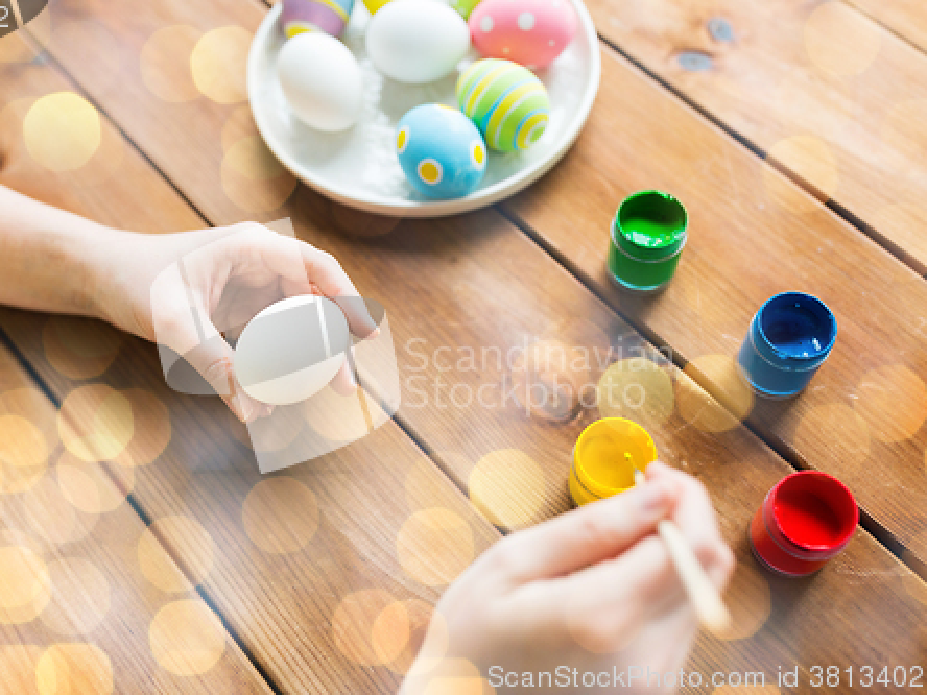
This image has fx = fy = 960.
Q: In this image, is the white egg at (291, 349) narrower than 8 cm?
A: Yes.
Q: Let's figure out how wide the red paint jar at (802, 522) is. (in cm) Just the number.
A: 3.6
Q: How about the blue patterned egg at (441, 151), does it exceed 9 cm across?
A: No.
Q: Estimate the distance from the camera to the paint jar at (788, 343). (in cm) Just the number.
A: 41.4
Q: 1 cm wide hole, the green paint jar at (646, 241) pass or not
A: No.
